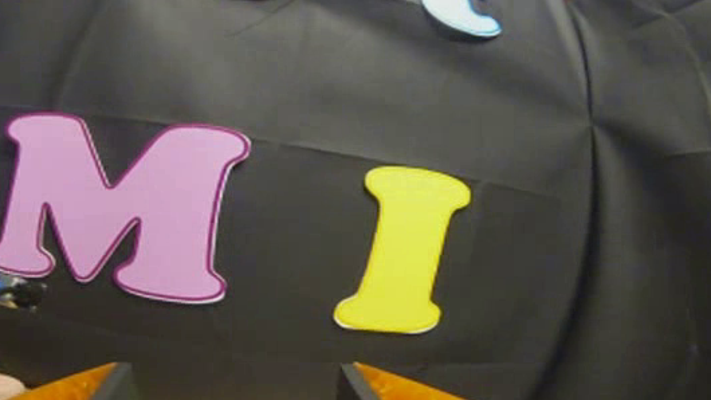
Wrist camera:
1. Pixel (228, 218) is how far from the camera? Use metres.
0.54
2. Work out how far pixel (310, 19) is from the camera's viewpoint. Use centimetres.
61
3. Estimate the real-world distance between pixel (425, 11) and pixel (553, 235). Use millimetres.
518
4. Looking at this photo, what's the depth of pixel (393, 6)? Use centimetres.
65
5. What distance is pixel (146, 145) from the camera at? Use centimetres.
51
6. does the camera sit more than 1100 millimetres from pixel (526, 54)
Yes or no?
no
